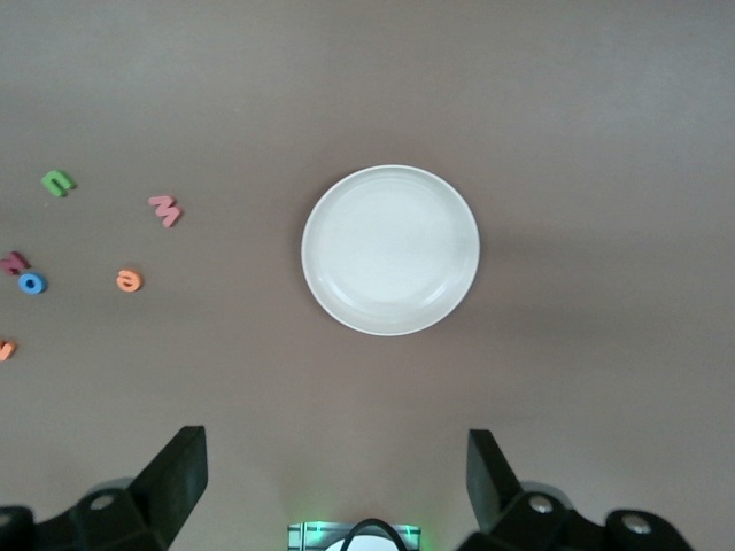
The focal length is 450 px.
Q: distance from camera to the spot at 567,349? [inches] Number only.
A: 22
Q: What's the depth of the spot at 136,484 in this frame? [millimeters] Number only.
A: 115
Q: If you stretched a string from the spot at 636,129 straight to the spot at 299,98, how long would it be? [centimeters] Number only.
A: 37
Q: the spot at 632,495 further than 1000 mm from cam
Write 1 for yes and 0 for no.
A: 0
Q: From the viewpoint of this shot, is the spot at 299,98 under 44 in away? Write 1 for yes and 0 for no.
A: 1
